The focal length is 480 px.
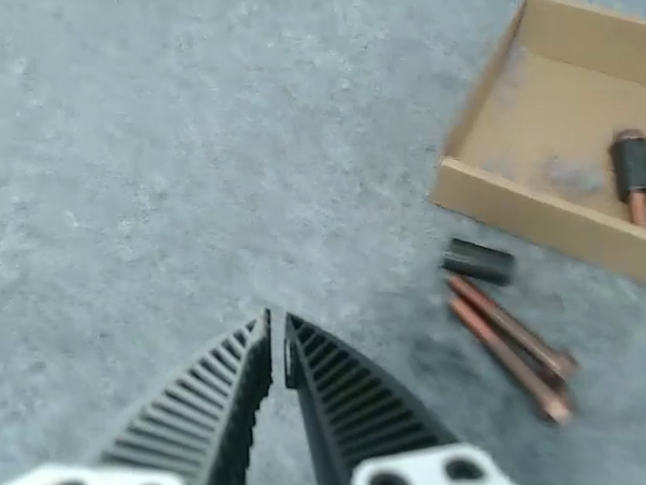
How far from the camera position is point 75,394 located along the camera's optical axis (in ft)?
0.793

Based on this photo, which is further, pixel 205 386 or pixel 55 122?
pixel 55 122

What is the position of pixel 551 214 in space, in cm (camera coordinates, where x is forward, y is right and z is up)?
(22.9, 10.7, 1.3)

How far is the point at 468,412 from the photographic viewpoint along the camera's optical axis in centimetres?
22.1

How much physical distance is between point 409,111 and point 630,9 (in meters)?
0.165

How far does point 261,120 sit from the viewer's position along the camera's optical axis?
305mm

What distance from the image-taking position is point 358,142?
0.291 meters

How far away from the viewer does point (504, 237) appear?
25.5cm

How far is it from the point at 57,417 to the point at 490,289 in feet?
0.736

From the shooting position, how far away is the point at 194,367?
0.099 m

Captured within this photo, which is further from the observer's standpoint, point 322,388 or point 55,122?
point 55,122

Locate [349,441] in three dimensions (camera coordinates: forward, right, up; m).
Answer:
(0.083, 0.004, -0.034)

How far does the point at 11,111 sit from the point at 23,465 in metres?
0.232

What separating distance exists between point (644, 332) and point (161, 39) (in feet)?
1.127

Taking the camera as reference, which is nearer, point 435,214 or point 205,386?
point 205,386

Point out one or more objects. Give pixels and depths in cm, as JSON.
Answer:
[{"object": "loose sleeve", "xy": [479, 262], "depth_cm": 24.0}, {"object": "cardboard box", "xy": [536, 218], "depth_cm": 23.7}]

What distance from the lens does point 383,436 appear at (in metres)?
0.083

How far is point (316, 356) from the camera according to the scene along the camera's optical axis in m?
0.107
